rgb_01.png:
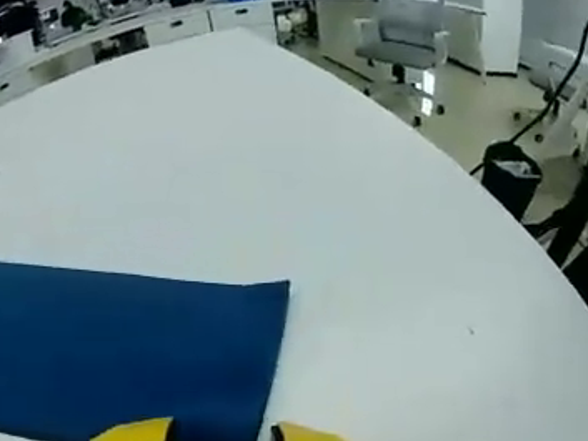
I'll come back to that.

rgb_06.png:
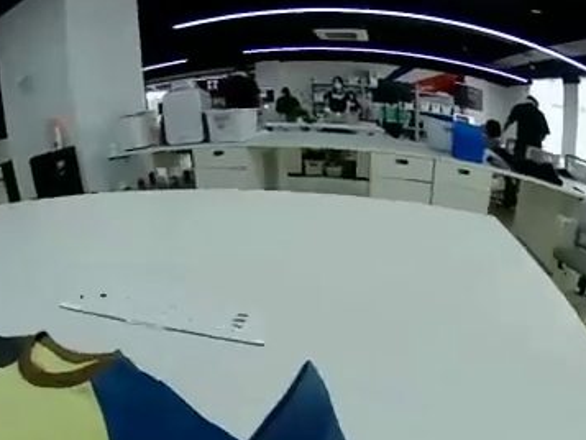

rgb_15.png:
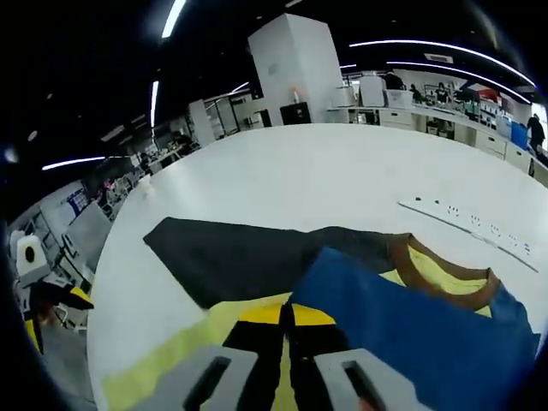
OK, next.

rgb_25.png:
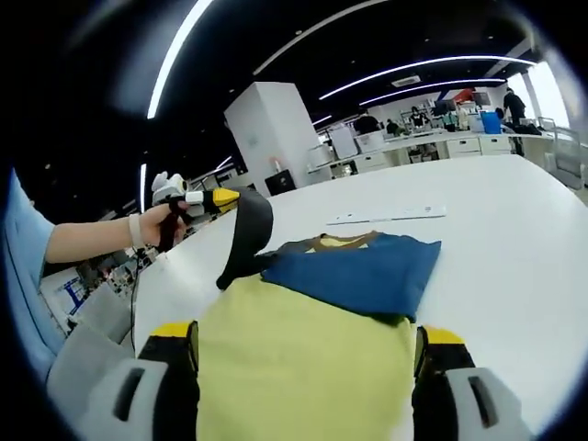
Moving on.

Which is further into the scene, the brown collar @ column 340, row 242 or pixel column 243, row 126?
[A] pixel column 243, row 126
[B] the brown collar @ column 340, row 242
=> A
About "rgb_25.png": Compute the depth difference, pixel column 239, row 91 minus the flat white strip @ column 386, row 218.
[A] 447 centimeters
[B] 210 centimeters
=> B
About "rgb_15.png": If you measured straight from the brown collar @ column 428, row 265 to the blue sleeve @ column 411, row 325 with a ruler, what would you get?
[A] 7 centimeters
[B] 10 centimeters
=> A
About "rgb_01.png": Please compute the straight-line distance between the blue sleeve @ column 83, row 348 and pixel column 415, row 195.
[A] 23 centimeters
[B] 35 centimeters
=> A
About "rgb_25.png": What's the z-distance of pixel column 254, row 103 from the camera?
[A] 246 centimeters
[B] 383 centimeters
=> A
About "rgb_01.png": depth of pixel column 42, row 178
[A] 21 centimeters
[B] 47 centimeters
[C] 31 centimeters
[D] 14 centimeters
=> C
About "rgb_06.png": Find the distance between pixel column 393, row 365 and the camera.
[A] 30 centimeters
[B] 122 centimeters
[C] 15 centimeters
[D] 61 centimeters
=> A
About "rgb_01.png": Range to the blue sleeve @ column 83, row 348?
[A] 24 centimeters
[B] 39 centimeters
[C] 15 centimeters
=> C
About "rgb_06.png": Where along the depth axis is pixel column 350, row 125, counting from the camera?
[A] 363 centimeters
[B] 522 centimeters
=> B
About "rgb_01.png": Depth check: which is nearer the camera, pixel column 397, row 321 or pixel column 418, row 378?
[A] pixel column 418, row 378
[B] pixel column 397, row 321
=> A
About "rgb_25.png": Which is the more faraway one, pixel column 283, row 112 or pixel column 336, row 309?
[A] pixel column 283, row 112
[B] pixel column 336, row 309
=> A
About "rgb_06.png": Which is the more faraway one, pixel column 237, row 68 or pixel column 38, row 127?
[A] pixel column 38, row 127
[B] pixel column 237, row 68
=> B
